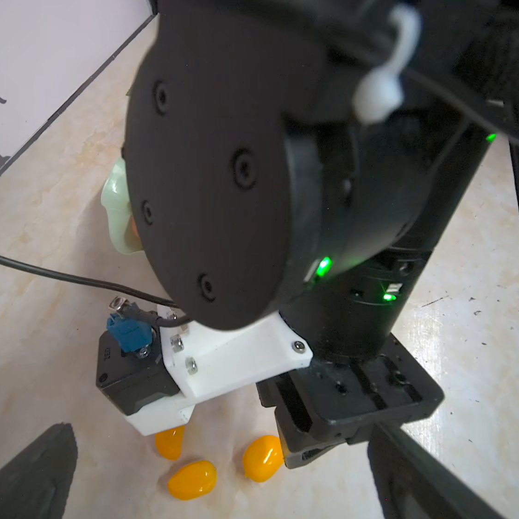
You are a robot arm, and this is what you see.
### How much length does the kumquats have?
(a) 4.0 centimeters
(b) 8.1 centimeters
(a) 4.0 centimeters

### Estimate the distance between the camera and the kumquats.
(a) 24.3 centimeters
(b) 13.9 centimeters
(a) 24.3 centimeters

